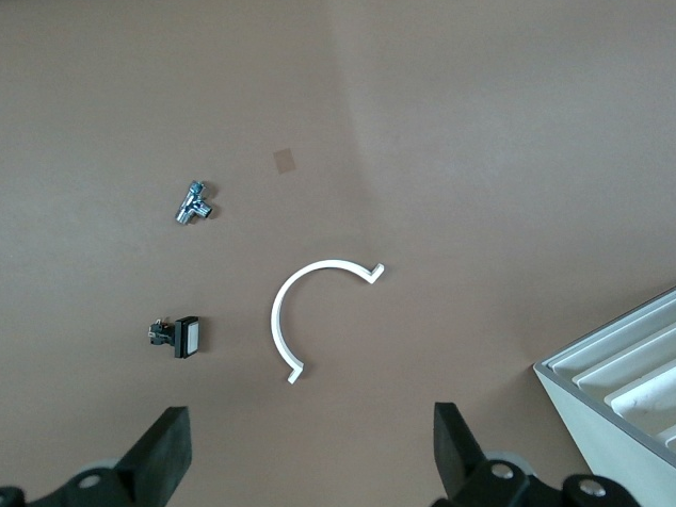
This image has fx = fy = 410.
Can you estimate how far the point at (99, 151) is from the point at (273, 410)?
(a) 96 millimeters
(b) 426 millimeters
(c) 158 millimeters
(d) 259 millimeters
b
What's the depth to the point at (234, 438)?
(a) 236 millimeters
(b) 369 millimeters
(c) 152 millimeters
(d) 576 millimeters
d
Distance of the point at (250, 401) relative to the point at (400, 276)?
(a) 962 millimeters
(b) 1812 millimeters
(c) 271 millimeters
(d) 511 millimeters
c
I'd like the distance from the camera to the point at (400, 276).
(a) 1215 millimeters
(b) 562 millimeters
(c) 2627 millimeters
b
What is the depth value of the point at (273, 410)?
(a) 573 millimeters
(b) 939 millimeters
a
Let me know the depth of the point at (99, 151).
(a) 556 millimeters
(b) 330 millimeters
a
